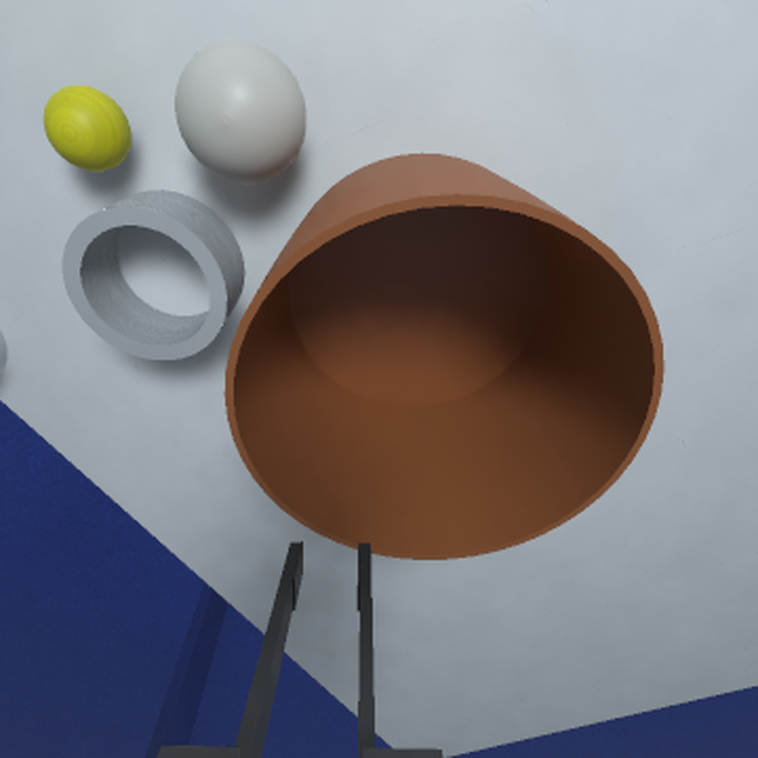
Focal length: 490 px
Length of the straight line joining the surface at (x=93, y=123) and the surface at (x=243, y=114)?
Approx. 9.0 cm.
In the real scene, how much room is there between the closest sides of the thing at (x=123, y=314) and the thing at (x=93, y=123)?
Approx. 1.7 cm.
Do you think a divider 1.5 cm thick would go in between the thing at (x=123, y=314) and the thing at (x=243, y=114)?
Yes.
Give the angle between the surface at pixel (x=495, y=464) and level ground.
Approx. 89°.
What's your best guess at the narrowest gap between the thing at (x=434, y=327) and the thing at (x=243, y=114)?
Approx. 2.4 cm.
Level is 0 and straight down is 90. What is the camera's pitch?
Approx. 59°.
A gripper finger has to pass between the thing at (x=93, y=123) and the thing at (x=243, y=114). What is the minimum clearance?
Approx. 3.6 cm.
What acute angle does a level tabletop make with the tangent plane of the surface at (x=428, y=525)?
Approx. 89°.
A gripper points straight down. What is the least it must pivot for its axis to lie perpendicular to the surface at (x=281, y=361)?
Approx. 88°.
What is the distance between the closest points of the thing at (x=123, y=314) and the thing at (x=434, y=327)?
Approx. 2.6 cm.
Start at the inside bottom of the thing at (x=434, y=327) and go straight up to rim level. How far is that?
Approx. 14.0 cm.
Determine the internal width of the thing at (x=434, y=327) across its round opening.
Approx. 18.3 cm.
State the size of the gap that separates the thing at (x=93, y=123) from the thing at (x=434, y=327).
Approx. 10.2 cm.
